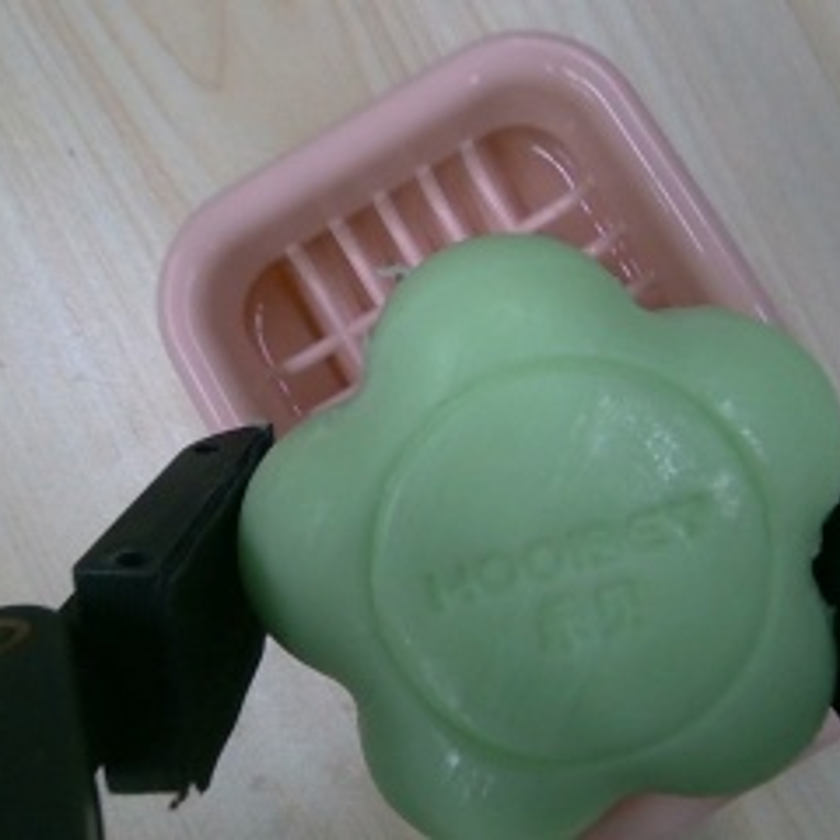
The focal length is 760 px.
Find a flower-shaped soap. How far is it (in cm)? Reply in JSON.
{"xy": [530, 533], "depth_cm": 6.9}
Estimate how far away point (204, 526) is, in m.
0.07
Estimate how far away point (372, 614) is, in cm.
7.1
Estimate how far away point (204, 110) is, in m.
0.15
